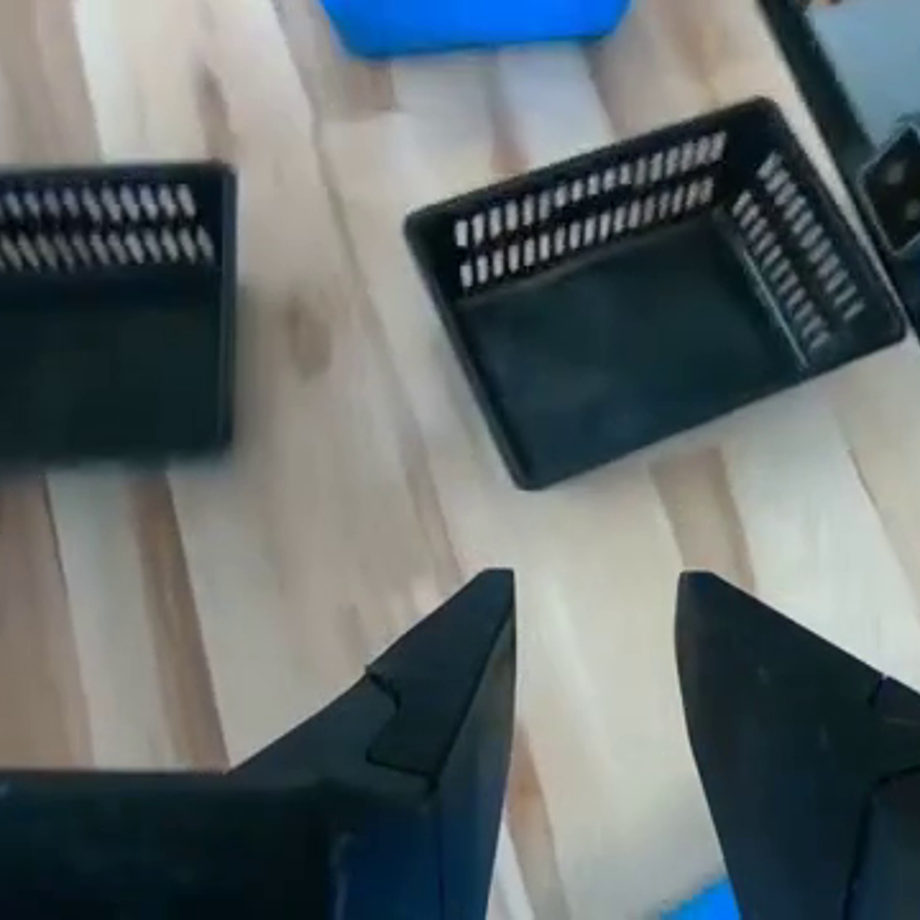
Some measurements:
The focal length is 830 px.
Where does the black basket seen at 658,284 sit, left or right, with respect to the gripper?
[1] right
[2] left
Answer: [1]
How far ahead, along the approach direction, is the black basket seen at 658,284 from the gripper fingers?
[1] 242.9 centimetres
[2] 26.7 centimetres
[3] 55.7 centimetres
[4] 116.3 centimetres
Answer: [2]
